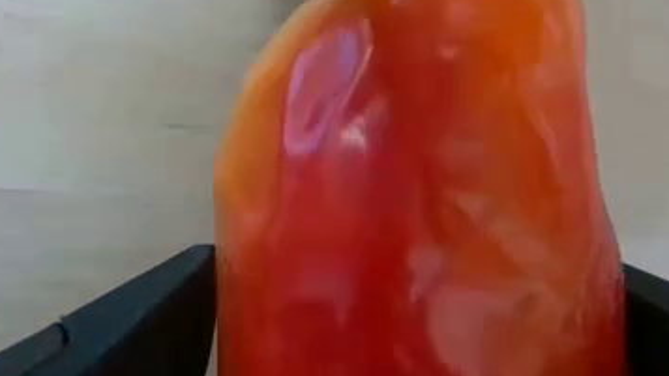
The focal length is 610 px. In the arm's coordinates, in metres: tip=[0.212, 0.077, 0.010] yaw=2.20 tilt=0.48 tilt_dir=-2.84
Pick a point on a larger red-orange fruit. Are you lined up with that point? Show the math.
Larger red-orange fruit: pixel (418, 161)
Going straight down, the gripper lands at: (394, 271)
Offset right in the picture ≈ -0.006 m (measured in the arm's xy plane; from this camera angle, the point appears right of the landing spot)
Offset up in the picture ≈ 0.016 m
Picture right, in the arm's axes = (cos(yaw), sin(yaw)) = (cos(2.20), sin(2.20)) = (-0.589, 0.808)
Picture up, in the arm's axes = (-sin(yaw), cos(yaw)) = (-0.808, -0.589)
Move = offset right * picture right + offset up * picture up = -0.006 * (-0.589, 0.808) + 0.016 * (-0.808, -0.589) = (-0.009, -0.014) m
Goal = tip + move = (0.212, 0.077) + (-0.009, -0.014) = (0.203, 0.063) m
Length of the move = sqrt((-0.009)^2 + (-0.014)^2) = 0.017 m
Lined up (within 0.02 m)? 0.017 < 0.02, so yes
